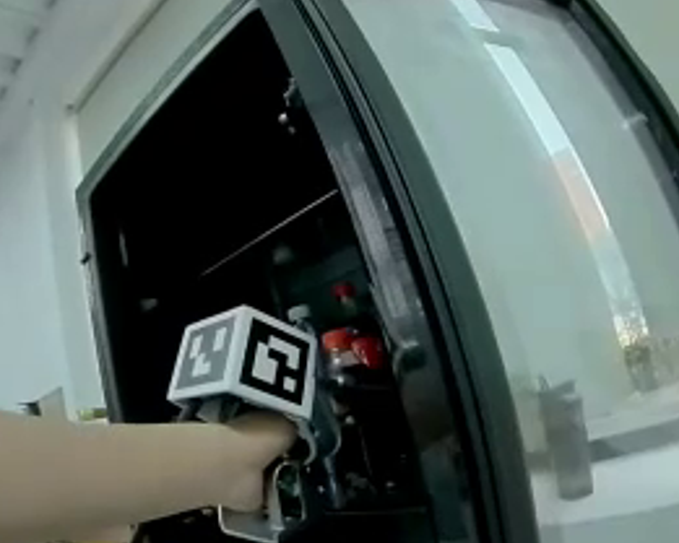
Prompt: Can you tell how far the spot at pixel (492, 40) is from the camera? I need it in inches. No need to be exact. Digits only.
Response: 38

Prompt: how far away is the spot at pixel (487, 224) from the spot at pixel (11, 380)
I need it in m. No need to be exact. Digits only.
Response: 2.35

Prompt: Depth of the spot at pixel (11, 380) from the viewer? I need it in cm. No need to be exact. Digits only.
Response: 164

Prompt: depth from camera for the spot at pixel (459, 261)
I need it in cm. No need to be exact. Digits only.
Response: 17

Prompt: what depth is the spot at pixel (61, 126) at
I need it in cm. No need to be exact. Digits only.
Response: 182

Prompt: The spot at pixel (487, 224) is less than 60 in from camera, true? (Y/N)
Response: Y.

